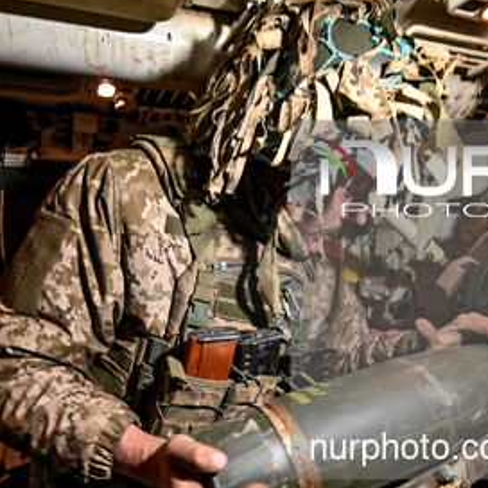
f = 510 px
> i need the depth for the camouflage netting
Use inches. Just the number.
26.9
